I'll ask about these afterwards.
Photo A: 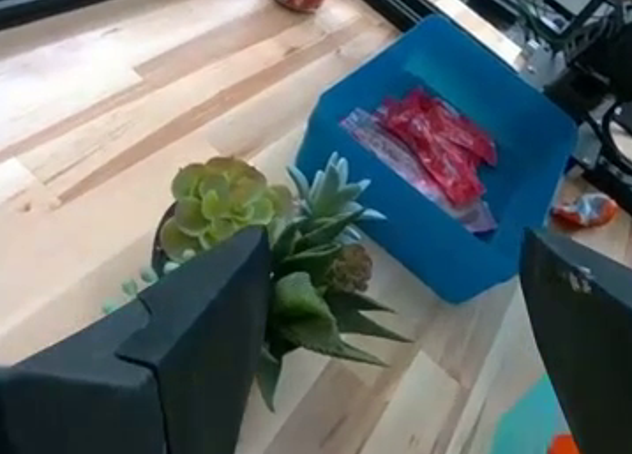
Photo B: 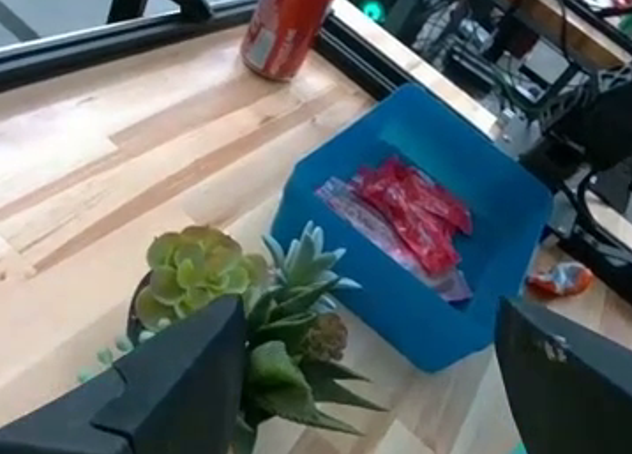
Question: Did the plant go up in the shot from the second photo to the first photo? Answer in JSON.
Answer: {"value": "yes"}

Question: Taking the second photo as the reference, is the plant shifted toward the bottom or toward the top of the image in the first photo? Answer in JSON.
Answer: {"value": "toward the top"}

